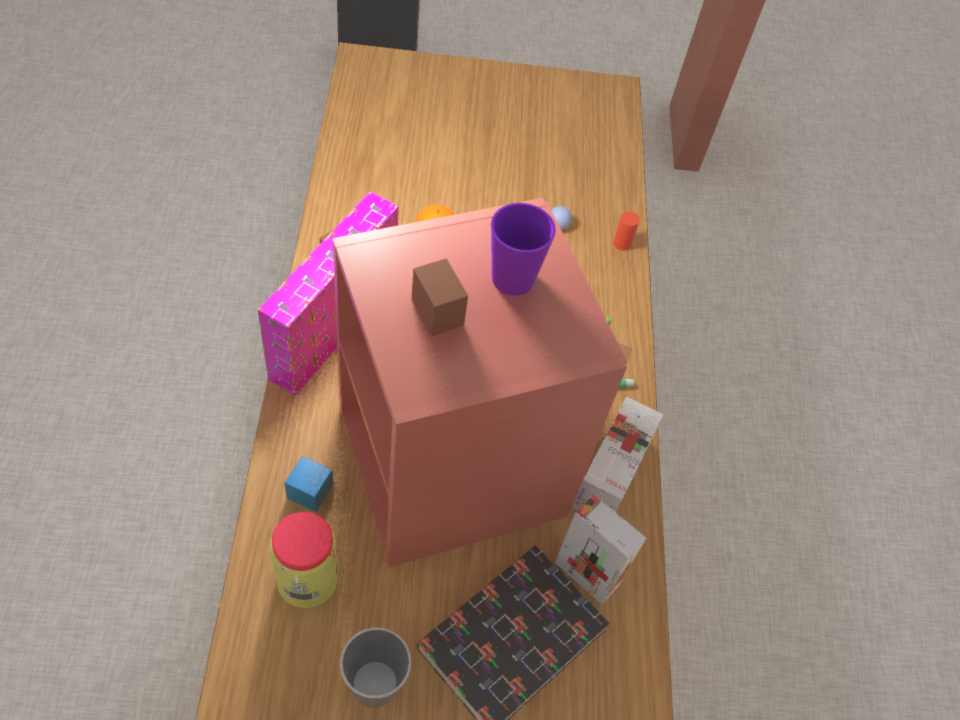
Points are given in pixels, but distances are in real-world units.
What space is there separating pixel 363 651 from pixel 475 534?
230mm

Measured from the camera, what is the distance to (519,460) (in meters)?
1.256

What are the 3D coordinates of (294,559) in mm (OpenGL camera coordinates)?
(-234, -252, -1249)

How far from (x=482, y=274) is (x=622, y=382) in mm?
487

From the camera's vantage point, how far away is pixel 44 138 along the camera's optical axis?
106.57 inches

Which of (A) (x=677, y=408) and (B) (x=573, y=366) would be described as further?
(A) (x=677, y=408)

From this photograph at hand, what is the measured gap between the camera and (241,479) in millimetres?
2196

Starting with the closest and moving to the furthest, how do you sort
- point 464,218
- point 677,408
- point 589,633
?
point 464,218, point 589,633, point 677,408

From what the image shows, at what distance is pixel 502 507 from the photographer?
1.364 metres

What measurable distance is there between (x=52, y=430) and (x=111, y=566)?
369mm

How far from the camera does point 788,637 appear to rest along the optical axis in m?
2.113

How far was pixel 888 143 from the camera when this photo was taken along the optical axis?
3030mm

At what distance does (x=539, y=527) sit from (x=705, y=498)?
928 millimetres

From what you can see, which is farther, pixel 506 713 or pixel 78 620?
pixel 78 620

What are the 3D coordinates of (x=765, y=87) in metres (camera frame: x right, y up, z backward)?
(0.901, 0.860, -3.122)

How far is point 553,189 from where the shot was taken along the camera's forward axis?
1.852 meters

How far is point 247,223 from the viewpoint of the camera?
2608 mm
